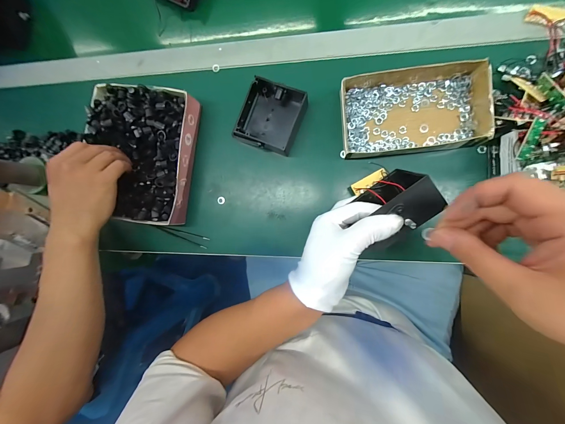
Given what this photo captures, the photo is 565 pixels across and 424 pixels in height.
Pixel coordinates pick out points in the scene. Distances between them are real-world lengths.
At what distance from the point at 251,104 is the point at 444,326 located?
20.51 inches

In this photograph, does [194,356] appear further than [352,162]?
No

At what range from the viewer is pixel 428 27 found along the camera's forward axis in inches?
13.11

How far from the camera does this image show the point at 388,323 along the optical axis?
378mm

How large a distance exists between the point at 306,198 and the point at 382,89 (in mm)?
188

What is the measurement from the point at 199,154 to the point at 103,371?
25.39 inches

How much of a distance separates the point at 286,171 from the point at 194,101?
17.7 centimetres

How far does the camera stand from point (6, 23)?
40.7cm

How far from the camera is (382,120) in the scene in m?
0.341

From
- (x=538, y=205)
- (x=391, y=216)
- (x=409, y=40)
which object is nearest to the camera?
(x=538, y=205)

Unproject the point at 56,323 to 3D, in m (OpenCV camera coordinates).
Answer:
(-0.270, 0.134, 0.283)

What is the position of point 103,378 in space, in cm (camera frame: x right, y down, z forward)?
(-46.4, 43.1, 61.4)

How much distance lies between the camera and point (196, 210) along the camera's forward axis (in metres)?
0.384

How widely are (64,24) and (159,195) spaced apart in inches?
22.07

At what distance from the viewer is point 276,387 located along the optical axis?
0.754ft

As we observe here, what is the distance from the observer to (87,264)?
0.306m

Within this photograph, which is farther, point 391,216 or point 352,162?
point 352,162

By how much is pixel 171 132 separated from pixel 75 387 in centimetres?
35.3

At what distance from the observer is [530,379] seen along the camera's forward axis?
35.0 centimetres

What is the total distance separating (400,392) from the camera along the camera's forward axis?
9.52 inches

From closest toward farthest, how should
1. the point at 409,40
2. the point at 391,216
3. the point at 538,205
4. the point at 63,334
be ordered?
the point at 538,205, the point at 391,216, the point at 63,334, the point at 409,40

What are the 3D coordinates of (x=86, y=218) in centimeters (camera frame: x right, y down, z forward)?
(-25.1, 0.8, 30.4)

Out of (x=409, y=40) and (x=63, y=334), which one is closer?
(x=63, y=334)
